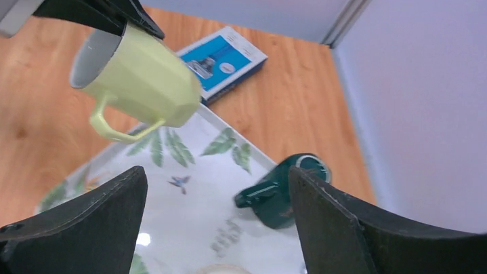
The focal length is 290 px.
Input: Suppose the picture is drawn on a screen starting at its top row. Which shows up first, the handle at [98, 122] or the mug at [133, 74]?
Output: the mug
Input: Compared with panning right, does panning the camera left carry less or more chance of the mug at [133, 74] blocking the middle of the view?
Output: more
